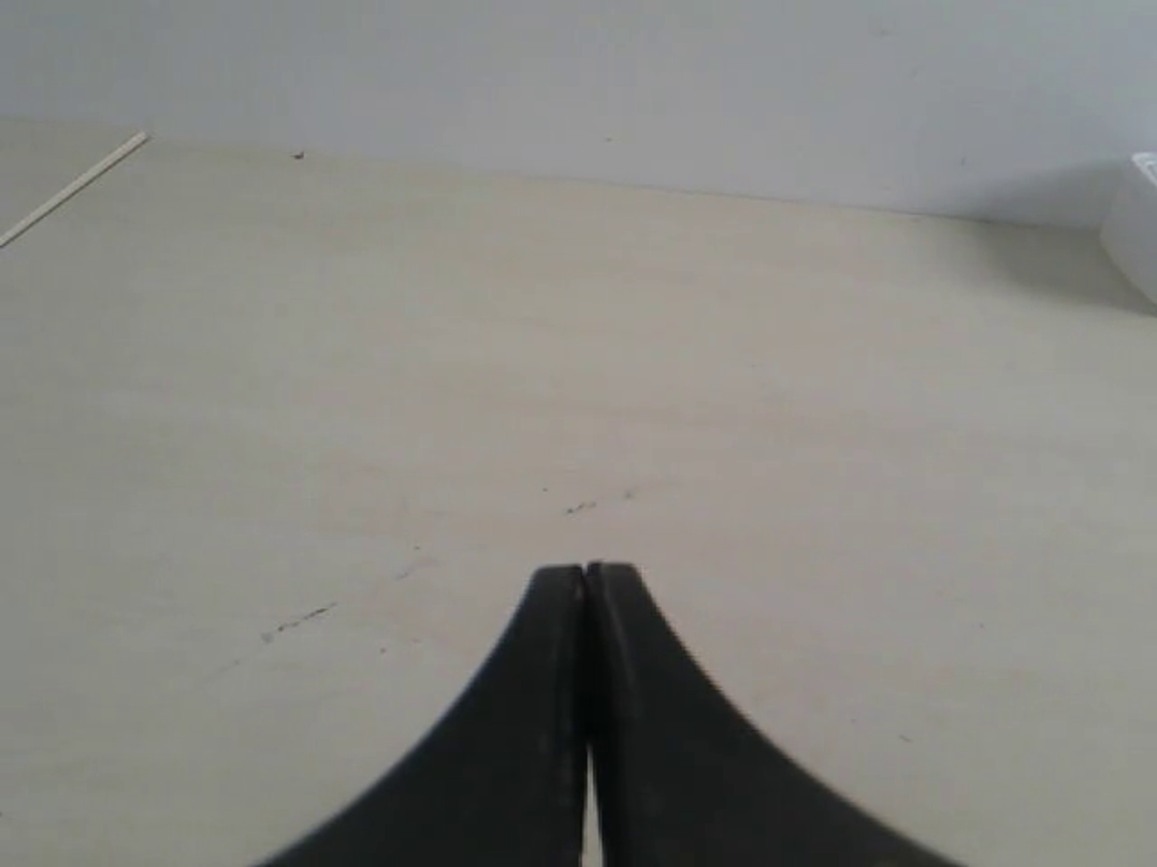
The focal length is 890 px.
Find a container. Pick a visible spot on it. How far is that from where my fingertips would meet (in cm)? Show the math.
Where the fingertips would meet: pixel (587, 630), depth ≈ 12.0 cm
Container: pixel (1138, 217), depth ≈ 59.3 cm
Forward = object depth − fingertip depth = 59.3 − 12.0 = 47.3 cm
Right of the fingertips ≈ 36.9 cm
Down from the fingertips ≈ -14.8 cm
Distance = √(forward² + right² + down²) = √(47.3² + 36.9² + (-14.8)²) = 61.8 cm
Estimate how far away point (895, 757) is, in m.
0.297
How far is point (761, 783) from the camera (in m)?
0.069
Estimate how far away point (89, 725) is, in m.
0.288
